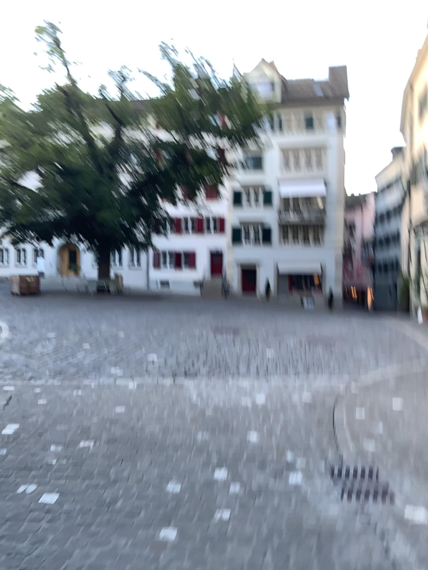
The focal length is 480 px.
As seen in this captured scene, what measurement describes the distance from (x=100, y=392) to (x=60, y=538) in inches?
104

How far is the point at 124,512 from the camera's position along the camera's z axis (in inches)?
104

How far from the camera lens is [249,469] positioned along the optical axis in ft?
10.7

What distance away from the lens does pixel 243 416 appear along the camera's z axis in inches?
170

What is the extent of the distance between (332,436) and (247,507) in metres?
1.36

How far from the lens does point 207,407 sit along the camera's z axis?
4.55 metres

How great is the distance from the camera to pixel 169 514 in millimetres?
2641

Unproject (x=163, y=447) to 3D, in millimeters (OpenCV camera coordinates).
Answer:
(-380, 1275, 3590)

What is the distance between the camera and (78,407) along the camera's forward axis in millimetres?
4465

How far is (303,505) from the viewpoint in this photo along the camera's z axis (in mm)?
2783

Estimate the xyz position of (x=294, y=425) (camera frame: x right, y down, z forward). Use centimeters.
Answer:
(70, 126, 409)

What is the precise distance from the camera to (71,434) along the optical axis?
3797mm

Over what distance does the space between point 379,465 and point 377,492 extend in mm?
400

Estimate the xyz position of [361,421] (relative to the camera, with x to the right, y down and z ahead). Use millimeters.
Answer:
(1291, 1240, 4148)

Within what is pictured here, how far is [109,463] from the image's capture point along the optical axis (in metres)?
3.29
